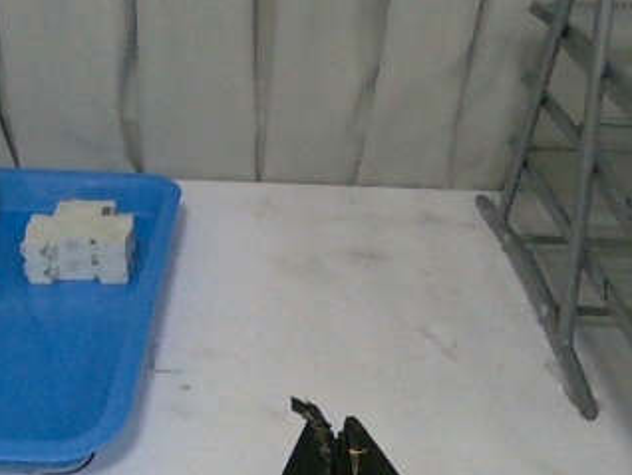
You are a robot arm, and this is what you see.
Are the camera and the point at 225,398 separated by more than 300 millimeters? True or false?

True

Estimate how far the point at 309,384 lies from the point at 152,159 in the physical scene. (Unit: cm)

Approximately 30 centimeters

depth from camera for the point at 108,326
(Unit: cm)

Approximately 53 centimeters

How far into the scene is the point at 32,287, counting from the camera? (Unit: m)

Approximately 0.57 meters

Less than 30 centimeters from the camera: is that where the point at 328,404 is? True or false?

False

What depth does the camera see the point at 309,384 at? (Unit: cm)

Approximately 50 centimeters

